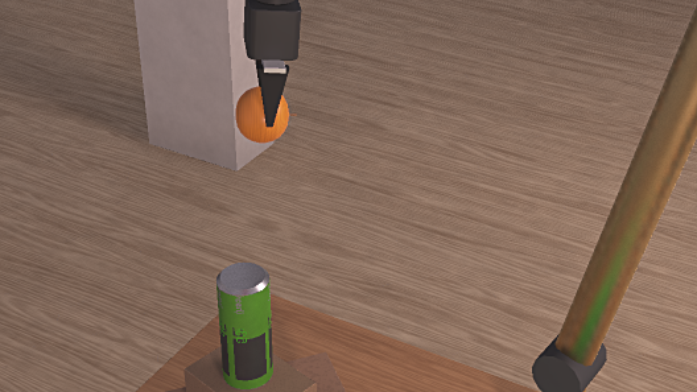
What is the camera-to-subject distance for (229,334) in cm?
97.7

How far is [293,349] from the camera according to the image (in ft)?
4.25

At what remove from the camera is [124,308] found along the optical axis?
8.151 ft

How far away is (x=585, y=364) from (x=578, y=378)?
0.060 ft

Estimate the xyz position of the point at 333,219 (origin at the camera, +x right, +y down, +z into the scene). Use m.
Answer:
(-0.045, 0.071, 2.831)

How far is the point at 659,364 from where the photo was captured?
2301 millimetres

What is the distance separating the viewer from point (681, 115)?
0.78 m

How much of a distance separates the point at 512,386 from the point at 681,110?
22.10 inches

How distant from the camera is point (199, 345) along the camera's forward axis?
130.2 centimetres

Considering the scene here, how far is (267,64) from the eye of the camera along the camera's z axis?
1.07 metres

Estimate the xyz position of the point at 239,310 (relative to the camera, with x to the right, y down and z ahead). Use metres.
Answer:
(-0.108, 0.114, 0.956)

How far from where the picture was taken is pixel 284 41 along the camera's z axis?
1.07 metres

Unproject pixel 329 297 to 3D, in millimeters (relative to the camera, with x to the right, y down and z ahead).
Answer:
(-50, 269, 2521)

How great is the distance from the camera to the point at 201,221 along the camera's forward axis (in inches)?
111.05

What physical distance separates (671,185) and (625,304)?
5.752 ft
